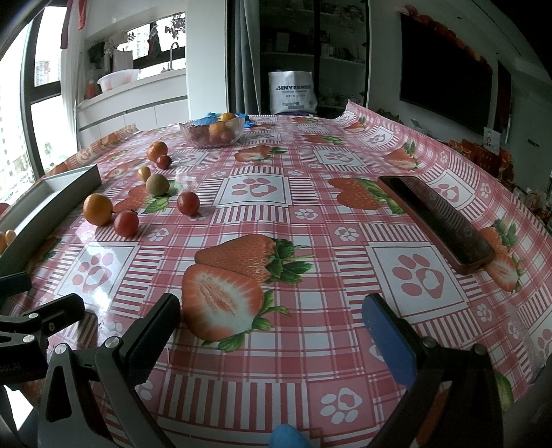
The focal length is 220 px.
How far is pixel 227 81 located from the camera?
3.805 ft

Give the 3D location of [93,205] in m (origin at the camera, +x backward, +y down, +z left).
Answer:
(-0.161, -0.023, 0.185)

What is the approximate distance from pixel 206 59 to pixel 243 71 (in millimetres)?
262

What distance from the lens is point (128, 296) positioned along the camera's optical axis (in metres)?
0.114

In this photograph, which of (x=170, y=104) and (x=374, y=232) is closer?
(x=374, y=232)

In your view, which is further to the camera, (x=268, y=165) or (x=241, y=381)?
(x=268, y=165)

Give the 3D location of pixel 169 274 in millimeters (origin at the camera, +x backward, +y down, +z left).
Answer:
(-132, 34, 73)

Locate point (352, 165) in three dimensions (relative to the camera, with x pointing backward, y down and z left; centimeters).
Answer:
(-30.8, -9.0, -11.7)

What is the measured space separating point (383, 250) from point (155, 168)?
1.125ft

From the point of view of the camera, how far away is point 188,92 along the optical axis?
45.28 inches

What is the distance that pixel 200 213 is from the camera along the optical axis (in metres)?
0.194

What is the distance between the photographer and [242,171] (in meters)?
0.269

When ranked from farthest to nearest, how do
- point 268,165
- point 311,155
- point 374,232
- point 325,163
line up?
point 311,155, point 325,163, point 268,165, point 374,232

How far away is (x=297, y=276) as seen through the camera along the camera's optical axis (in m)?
0.135

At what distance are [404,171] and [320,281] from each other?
0.279 metres

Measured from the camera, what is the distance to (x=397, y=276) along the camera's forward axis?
0.132 meters

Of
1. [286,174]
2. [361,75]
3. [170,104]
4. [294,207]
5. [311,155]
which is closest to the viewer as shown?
[294,207]

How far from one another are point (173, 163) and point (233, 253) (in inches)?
9.73

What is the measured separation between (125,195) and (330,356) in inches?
11.26

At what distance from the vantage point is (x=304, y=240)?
163mm

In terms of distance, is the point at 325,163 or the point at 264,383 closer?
the point at 264,383

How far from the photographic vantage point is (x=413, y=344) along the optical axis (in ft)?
0.194

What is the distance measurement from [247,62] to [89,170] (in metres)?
1.239
